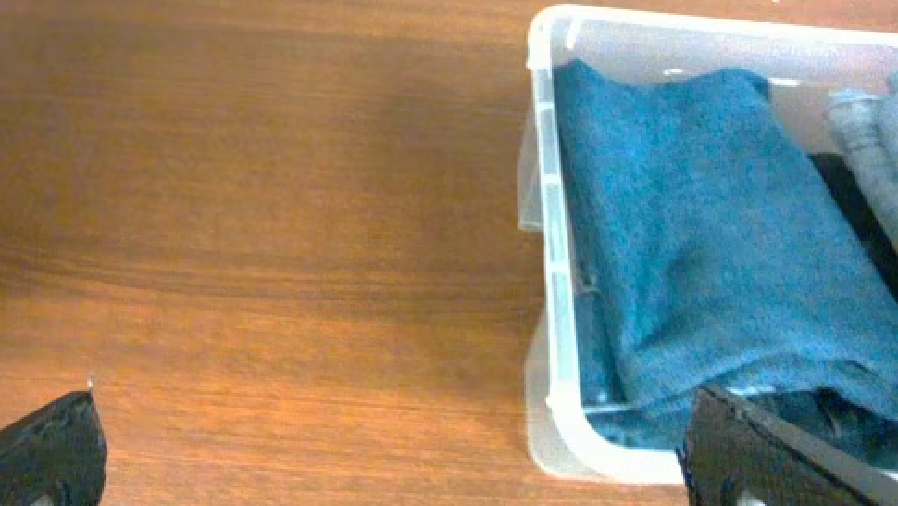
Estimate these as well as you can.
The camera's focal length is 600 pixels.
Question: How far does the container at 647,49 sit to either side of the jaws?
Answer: 161mm to the right.

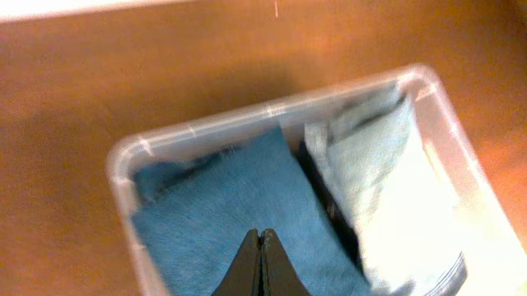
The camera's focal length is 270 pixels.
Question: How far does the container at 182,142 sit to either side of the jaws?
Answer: 76mm to the left.

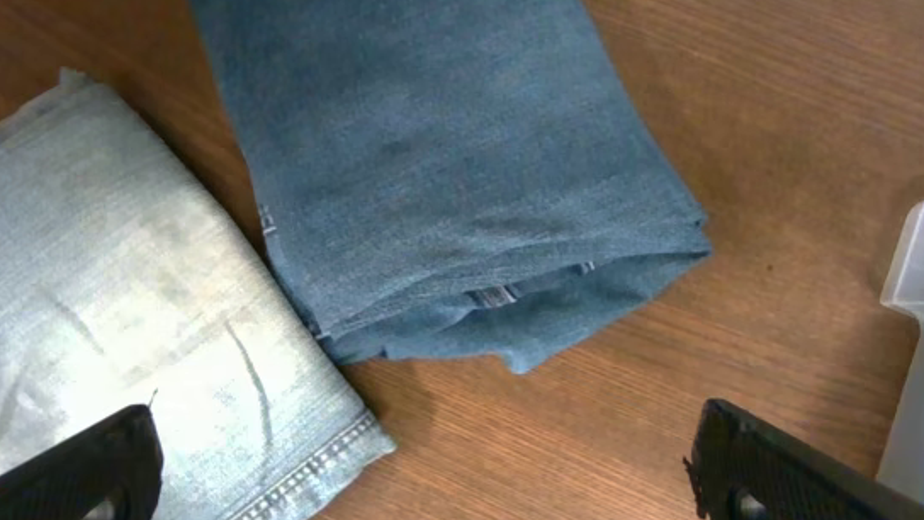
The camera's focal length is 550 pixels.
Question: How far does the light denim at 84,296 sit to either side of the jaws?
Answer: 164mm to the left.

